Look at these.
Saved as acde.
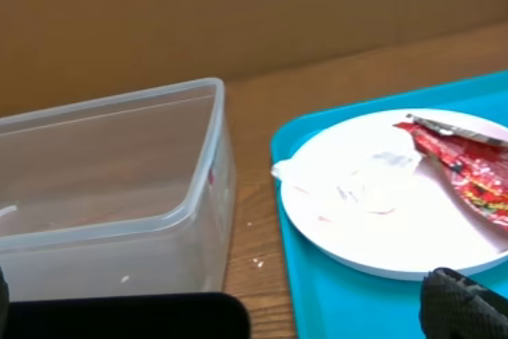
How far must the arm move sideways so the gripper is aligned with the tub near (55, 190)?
174 millimeters left.

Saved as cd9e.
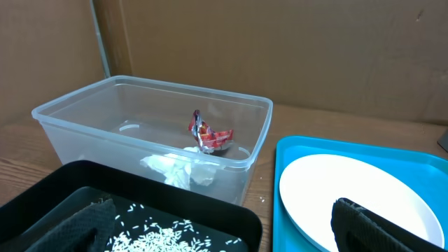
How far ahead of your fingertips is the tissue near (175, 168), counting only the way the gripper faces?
About 151 millimeters.

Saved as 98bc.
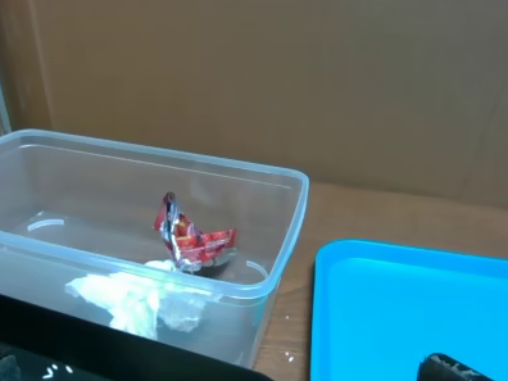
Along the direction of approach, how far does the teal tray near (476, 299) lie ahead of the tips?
About 245 millimeters.

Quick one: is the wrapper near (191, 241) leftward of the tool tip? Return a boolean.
True

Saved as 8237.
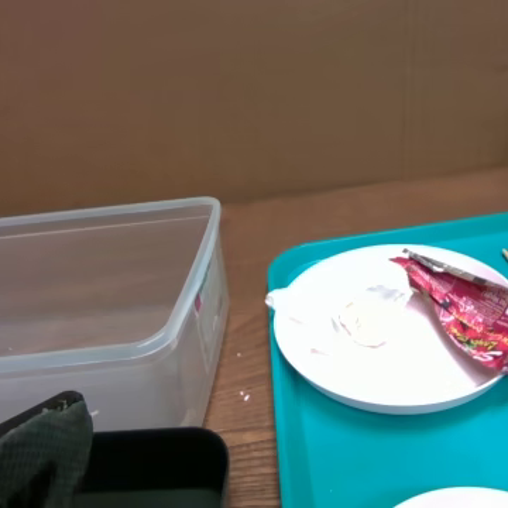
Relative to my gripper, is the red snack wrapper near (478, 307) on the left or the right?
Right.

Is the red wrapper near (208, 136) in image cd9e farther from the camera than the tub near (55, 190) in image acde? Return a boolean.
False

